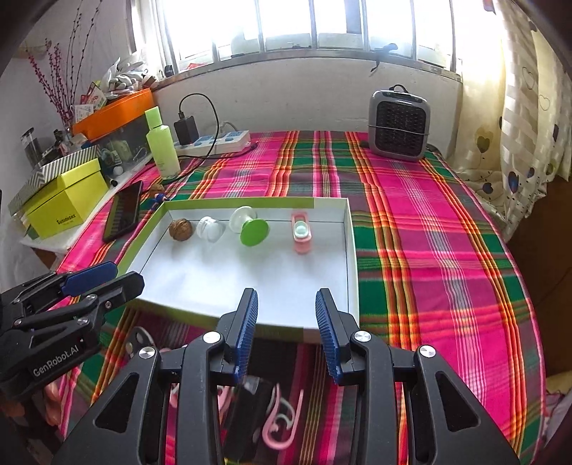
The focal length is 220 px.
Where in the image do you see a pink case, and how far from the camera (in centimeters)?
(301, 232), 21.8 centimeters

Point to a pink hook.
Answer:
[267, 432]

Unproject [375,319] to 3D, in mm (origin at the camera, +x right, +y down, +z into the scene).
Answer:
(78, 68, 170)

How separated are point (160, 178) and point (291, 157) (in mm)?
284

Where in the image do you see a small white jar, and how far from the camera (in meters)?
[210, 229], 0.240 meters

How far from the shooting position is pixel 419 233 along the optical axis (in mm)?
232

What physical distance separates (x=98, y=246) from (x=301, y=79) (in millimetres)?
603

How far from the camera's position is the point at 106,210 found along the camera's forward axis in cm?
35.9

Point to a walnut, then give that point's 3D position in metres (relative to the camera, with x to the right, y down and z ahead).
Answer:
(180, 229), at (-0.126, -0.013, 0.248)

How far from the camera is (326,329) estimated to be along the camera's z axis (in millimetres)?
89

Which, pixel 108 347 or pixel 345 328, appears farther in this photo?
pixel 108 347

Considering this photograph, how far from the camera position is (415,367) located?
0.199ft

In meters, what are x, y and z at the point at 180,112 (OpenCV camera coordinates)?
(-0.252, -0.310, 0.427)

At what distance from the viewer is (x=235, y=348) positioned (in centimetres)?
7.3

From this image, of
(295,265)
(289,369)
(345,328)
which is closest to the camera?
(345,328)

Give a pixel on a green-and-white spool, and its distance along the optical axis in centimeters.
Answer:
(250, 227), 22.4 centimeters

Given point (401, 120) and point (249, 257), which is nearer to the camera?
point (249, 257)

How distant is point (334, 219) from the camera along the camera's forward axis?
0.250 meters

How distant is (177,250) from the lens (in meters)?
0.249

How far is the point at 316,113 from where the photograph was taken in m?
0.537

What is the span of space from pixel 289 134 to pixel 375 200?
314 mm

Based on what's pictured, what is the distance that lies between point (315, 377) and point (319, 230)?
6.19 inches
